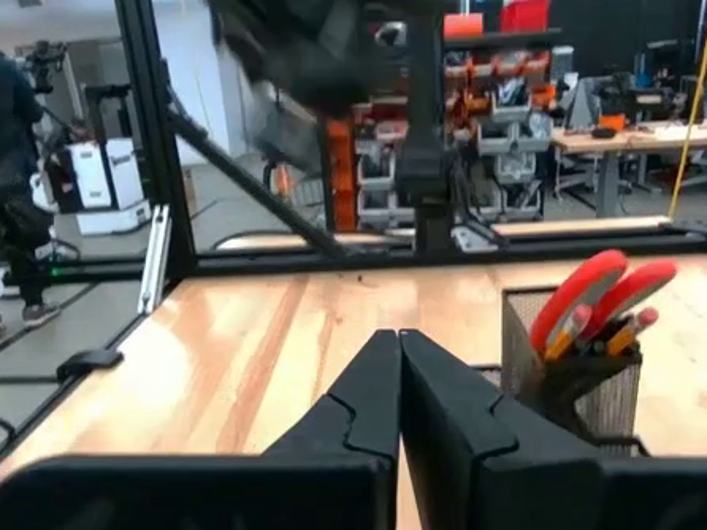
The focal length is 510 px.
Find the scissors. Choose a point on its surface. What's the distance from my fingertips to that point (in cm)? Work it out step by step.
Where the fingertips would meet: at (394, 349), depth ≈ 10.9 cm
Scissors: at (598, 275), depth ≈ 23.6 cm
Forward = object depth - fingertip depth = 23.6 - 10.9 = 12.7 cm
Right of the fingertips ≈ 10.7 cm
Down from the fingertips ≈ -1.2 cm
Straight-line distance = sqrt(forward^2 + right^2 + down^2) = sqrt(12.7^2 + 10.7^2 + (-1.2)^2) = 16.6 cm
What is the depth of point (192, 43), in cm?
422.8
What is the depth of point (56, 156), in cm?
359.9
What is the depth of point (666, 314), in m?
0.509
